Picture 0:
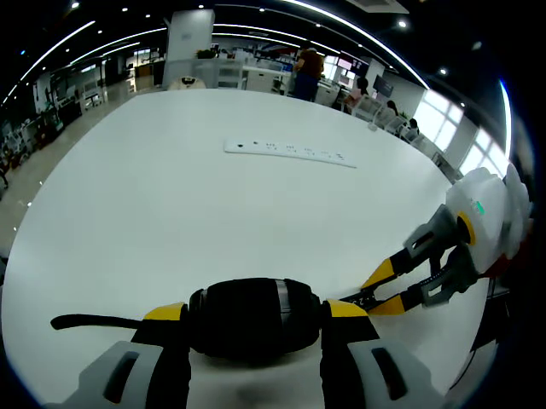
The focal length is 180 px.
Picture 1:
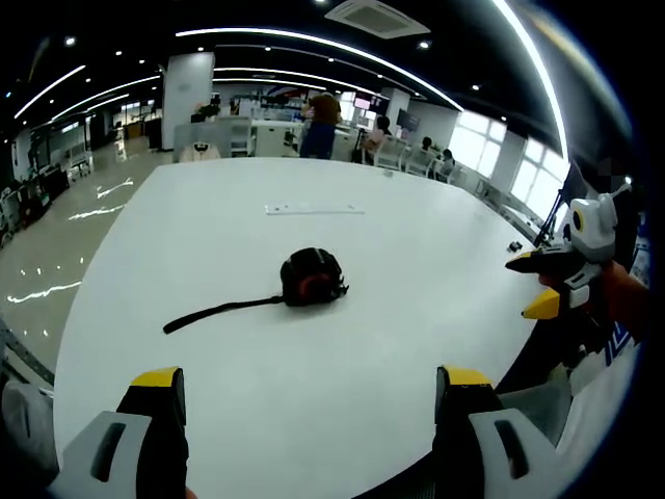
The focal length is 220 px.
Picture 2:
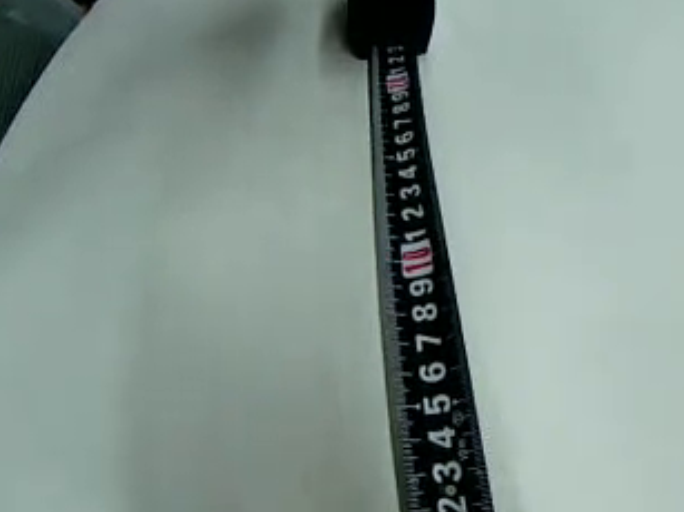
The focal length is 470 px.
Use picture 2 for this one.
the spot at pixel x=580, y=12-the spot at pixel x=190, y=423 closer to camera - The spot at pixel x=190, y=423.
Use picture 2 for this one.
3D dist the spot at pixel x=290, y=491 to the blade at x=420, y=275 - 81 mm.
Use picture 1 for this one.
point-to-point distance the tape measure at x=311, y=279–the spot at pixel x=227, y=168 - 714 mm.
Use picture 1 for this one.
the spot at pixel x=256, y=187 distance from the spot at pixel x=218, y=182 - 140 mm.
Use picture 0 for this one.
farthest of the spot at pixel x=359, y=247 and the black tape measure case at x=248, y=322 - The spot at pixel x=359, y=247.
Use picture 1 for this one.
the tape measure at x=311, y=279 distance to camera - 297 mm.
